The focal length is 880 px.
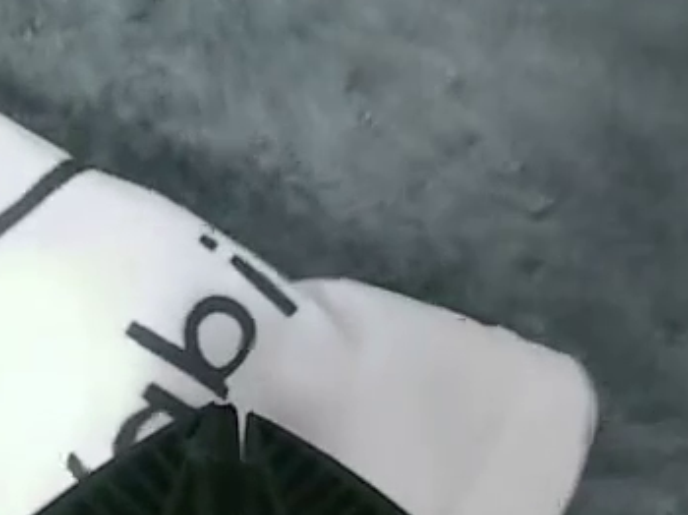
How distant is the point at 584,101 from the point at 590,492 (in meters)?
0.070

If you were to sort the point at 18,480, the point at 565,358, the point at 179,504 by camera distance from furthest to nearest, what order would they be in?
the point at 565,358, the point at 18,480, the point at 179,504

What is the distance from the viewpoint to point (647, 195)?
0.524 ft

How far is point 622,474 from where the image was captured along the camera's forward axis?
164 mm

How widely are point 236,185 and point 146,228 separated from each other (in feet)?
0.062

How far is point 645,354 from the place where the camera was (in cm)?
16.2

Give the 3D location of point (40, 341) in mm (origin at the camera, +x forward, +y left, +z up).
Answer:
(131, 46, -13)

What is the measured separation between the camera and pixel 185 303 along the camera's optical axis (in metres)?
0.134

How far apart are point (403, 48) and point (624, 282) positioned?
57 millimetres

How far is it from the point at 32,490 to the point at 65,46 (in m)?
0.069

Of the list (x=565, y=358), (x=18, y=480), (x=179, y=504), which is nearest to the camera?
(x=179, y=504)

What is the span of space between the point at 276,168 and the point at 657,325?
74 mm

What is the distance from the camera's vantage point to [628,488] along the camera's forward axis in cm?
16.4

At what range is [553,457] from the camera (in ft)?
0.488

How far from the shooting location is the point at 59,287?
0.428 feet

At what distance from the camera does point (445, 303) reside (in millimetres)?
154

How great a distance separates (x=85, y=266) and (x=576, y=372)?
8.5 centimetres

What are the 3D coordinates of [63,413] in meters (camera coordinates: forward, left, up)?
(0.133, 0.043, -0.024)

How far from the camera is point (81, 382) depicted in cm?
13.2

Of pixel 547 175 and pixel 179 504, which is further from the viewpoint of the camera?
pixel 547 175

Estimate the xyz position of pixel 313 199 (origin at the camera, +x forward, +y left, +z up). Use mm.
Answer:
(148, 5, 10)

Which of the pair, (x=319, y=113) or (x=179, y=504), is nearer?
(x=179, y=504)
